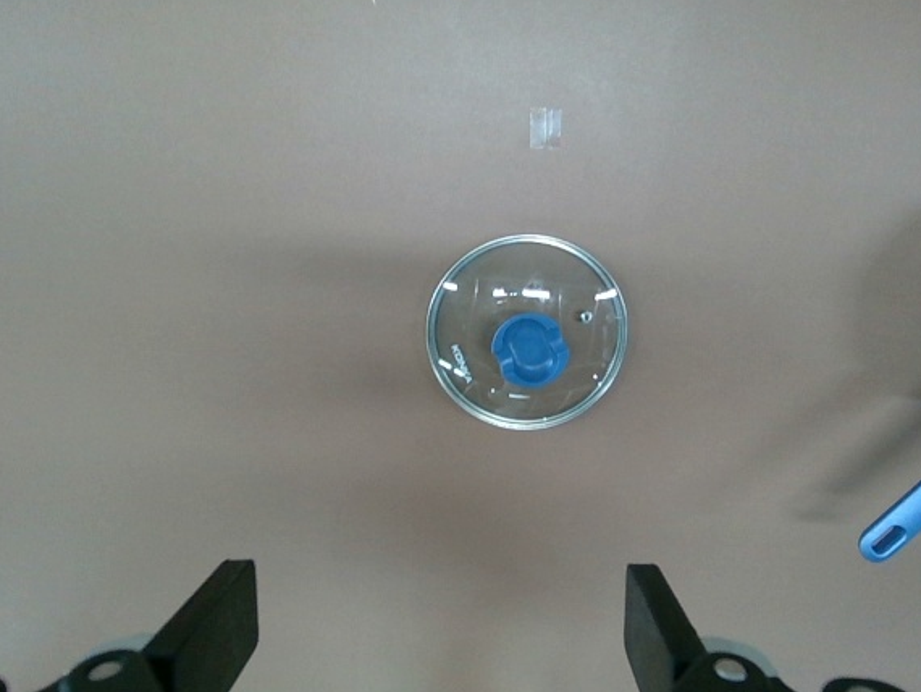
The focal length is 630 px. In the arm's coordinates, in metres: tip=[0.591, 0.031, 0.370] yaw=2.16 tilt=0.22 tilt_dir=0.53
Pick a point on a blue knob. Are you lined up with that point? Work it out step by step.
Blue knob: at (530, 348)
Where the gripper would land: (476, 274)
Gap right in the picture ≈ 0.043 m
Gap up in the picture ≈ -0.048 m
Picture right, in the arm's axes = (cos(yaw), sin(yaw)) = (cos(2.16), sin(2.16)) = (-0.556, 0.831)
Picture up, in the arm's axes = (-sin(yaw), cos(yaw)) = (-0.831, -0.556)
Move = gap right * picture right + gap up * picture up = 0.043 * (-0.556, 0.831) + (-0.048) * (-0.831, -0.556) = (0.016, 0.062) m
Target = tip + move = (0.591, 0.031) + (0.016, 0.062) = (0.607, 0.093) m
Distance to move = sqrt(0.016^2 + 0.062^2) = 0.064 m
Lined up (within 0.02 m)? 0.064 >= 0.02, so no
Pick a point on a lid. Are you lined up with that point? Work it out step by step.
Lid: at (527, 314)
Where the gripper would land: (476, 274)
Gap right in the picture ≈ 0.040 m
Gap up in the picture ≈ -0.022 m
Picture right, in the arm's axes = (cos(yaw), sin(yaw)) = (cos(2.16), sin(2.16)) = (-0.556, 0.831)
Picture up, in the arm's axes = (-sin(yaw), cos(yaw)) = (-0.831, -0.556)
Move = gap right * picture right + gap up * picture up = 0.040 * (-0.556, 0.831) + (-0.022) * (-0.831, -0.556) = (-0.004, 0.045) m
Target = tip + move = (0.591, 0.031) + (-0.004, 0.045) = (0.587, 0.076) m
Distance to move = sqrt((-0.004)^2 + 0.045^2) = 0.045 m
Lined up (within 0.02 m)? 0.045 >= 0.02, so no
